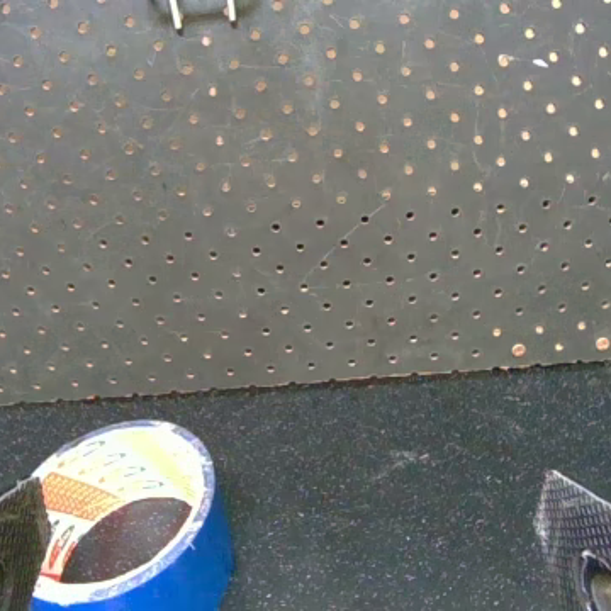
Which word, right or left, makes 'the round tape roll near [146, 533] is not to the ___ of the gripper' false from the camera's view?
left
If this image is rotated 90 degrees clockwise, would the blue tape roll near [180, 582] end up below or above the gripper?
above
